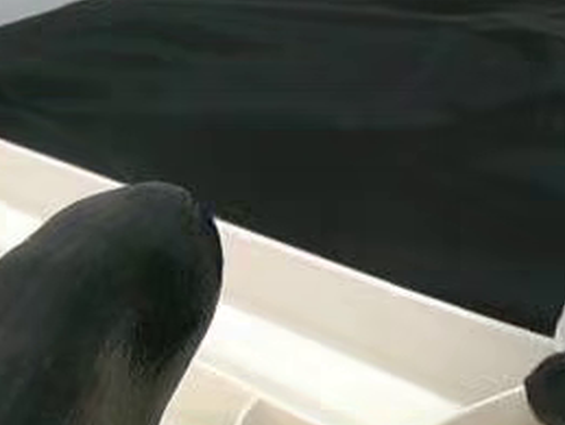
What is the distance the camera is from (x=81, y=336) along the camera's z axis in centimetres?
7.2

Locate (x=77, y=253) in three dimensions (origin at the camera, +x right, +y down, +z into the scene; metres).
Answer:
(-0.017, 0.003, 0.080)

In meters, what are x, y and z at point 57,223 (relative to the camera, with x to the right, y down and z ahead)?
(-0.020, 0.001, 0.085)

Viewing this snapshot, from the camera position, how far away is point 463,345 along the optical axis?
0.219 metres

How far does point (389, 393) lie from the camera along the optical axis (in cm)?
23.4

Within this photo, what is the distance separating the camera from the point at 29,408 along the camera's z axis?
6.5 centimetres

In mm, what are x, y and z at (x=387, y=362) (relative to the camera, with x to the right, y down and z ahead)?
(28, 40, 239)

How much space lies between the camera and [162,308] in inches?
3.40

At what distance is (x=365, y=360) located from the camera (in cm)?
24.4

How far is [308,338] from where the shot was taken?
10.14 inches

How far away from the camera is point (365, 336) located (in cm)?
24.2

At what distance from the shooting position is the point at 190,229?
0.097m
